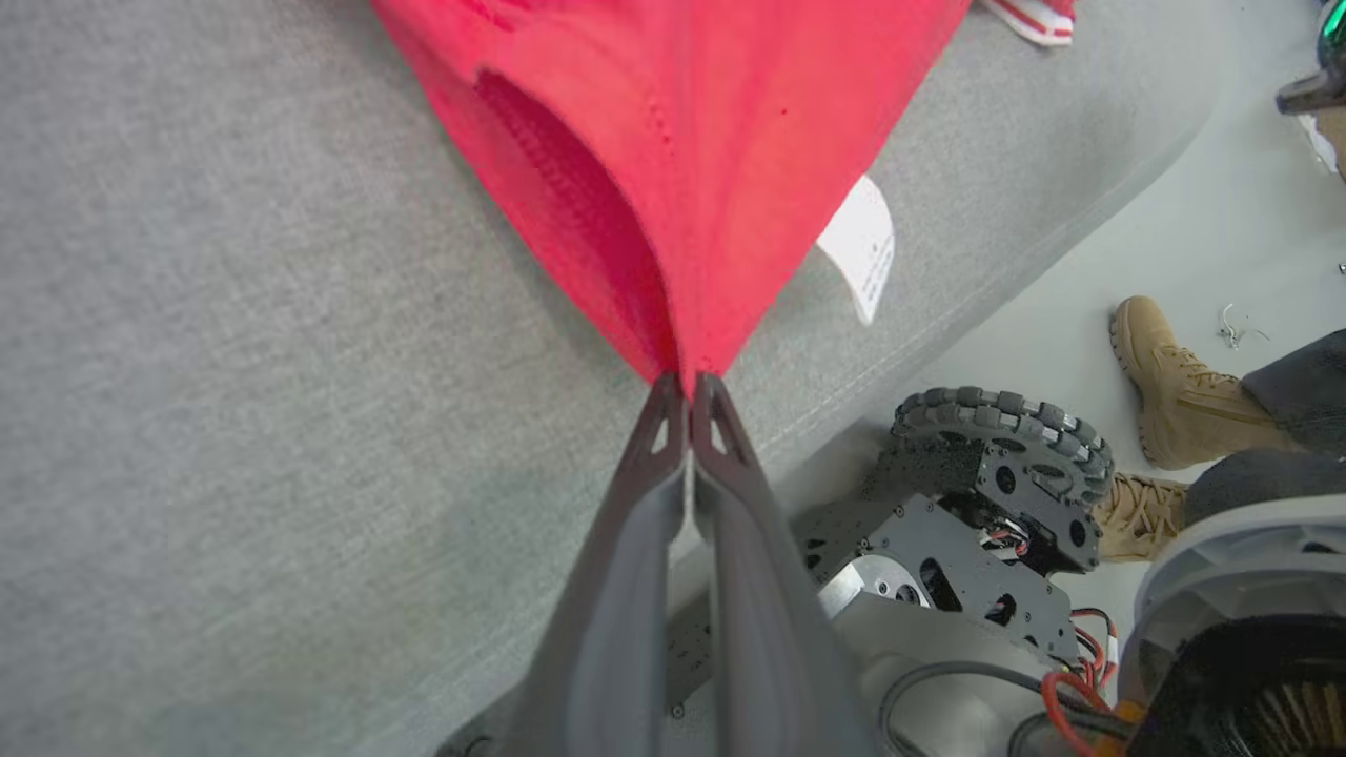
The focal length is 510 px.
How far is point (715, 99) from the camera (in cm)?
14.3
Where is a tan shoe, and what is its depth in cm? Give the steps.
Location: (1203, 422)
Endpoints: (1141, 437), (1214, 371)
Size in the image = √((1214 − 1141)² + (437 − 371)²) = 98 px
Actual size ≈ 13.8 cm
Distance = focal length × actual size / size in the image = 510 × 13.8 / 98 = 71.8 cm
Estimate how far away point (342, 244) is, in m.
0.111
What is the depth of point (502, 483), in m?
0.125
